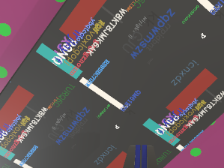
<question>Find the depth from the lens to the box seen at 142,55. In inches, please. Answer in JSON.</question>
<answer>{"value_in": 6.0}</answer>
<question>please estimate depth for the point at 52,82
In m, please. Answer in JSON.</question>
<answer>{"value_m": 0.165}</answer>
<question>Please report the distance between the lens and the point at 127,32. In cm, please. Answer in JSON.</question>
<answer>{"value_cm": 14.9}</answer>
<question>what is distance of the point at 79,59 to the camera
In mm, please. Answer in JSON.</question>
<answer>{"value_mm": 157}</answer>
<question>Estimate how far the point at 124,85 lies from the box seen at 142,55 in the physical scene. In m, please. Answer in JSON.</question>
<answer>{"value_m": 0.021}</answer>
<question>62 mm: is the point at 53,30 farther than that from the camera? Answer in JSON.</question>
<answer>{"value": true}</answer>
